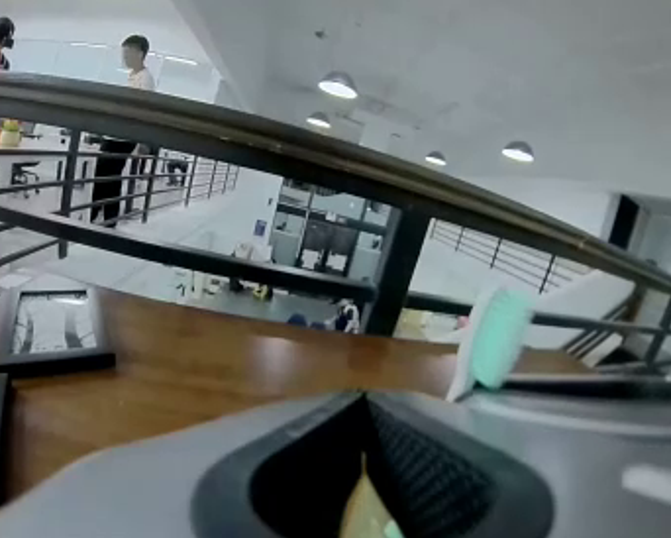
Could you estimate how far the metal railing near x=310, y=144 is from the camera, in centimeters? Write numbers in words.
forty centimetres
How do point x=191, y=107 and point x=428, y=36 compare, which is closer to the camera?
point x=191, y=107
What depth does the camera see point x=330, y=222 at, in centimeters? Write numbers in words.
six hundred fifty centimetres
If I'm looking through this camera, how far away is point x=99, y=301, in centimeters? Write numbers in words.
thirty-three centimetres
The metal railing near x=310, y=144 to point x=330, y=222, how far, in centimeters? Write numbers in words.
six hundred fifteen centimetres
